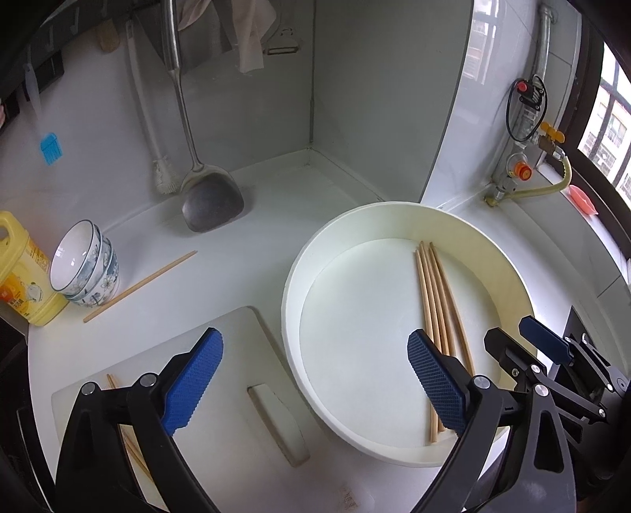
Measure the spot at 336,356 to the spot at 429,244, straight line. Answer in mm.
Approx. 206 mm.
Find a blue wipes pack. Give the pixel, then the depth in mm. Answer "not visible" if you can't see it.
not visible
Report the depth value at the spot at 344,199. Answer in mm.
Approx. 415 mm.
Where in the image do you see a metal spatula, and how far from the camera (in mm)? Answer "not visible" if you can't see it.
211,201, 326 mm
